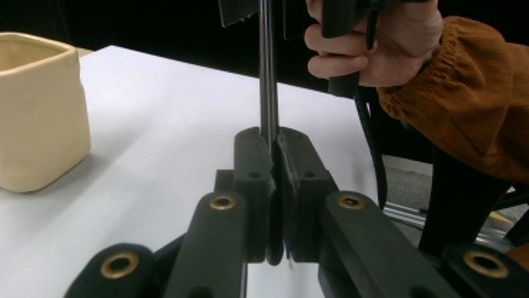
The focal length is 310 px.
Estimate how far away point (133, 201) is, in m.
0.270
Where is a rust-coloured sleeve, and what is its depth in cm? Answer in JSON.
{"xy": [469, 101], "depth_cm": 27.5}
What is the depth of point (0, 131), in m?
0.222
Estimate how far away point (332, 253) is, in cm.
6.8
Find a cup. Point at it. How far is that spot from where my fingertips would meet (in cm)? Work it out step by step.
Where the fingertips would meet: at (266, 154), depth ≈ 11.4 cm
Cup: at (13, 116), depth ≈ 22.1 cm
Ahead = object depth - fingertip depth = 22.1 - 11.4 = 10.7 cm
Right of the fingertips ≈ -17.2 cm
Down from the fingertips ≈ -2.0 cm
Total distance = √(ahead² + right² + down²) = √(10.7² + (-17.2)² + (-2.0)²) = 20.4 cm
